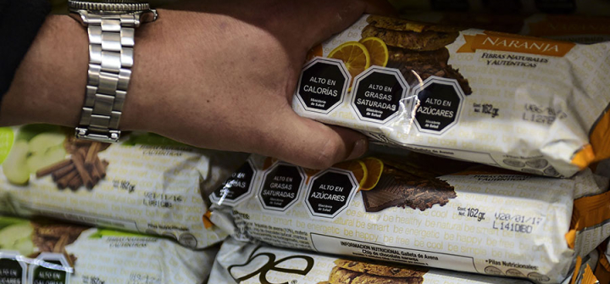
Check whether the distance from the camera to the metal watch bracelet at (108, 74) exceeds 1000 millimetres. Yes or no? No.
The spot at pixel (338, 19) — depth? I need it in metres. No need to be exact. That's 0.48 metres.
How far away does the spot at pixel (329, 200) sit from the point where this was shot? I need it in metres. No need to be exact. Depth: 0.50 metres.
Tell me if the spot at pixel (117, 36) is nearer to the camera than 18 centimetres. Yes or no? No.
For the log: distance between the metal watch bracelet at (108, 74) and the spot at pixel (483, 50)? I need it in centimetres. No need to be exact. Estimated: 20 centimetres.
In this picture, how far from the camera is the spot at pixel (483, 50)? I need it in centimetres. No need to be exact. About 46 centimetres.
